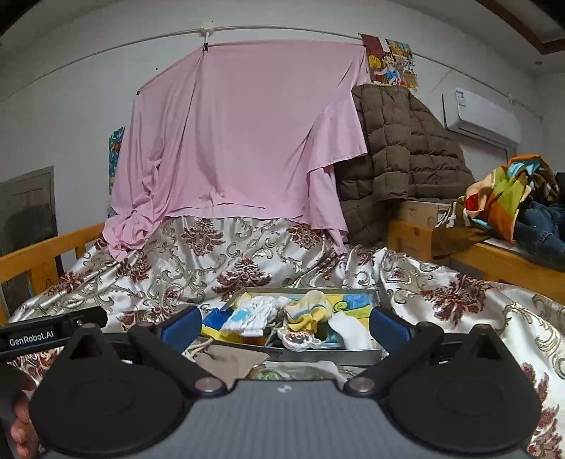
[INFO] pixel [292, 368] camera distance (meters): 0.360
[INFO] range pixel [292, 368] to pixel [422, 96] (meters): 1.723
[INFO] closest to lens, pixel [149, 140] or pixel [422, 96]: pixel [149, 140]
